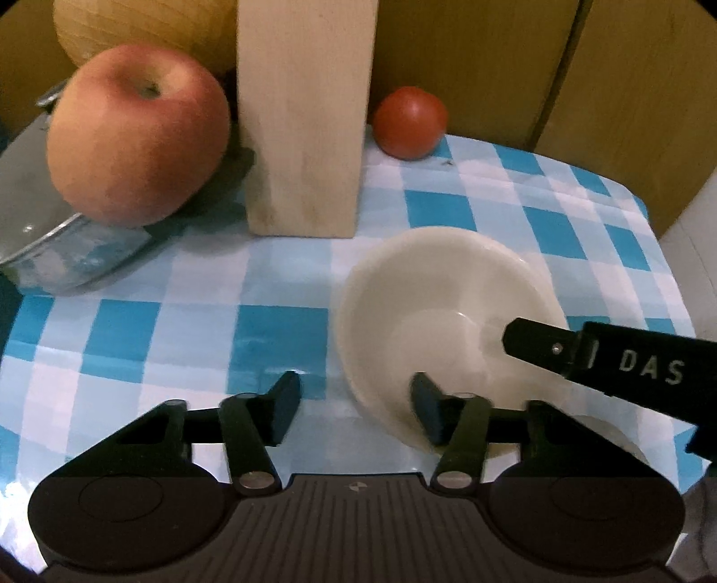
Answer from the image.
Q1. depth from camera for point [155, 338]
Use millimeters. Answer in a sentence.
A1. Point [155, 338] sits 177 mm from the camera.

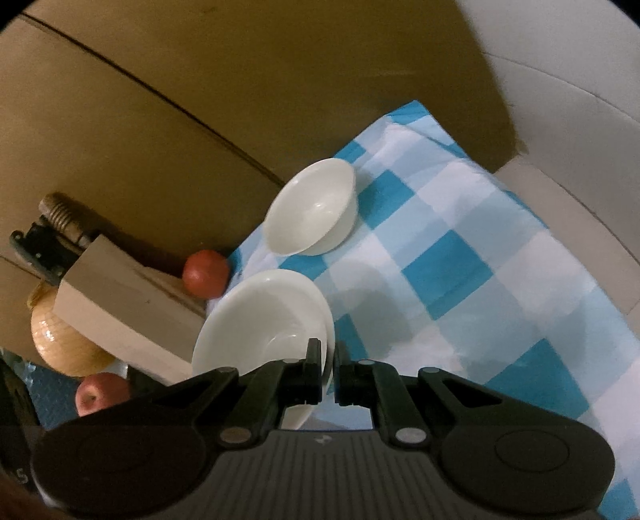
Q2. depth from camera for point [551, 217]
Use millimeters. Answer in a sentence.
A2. Point [551, 217] sits 397 mm from the camera.

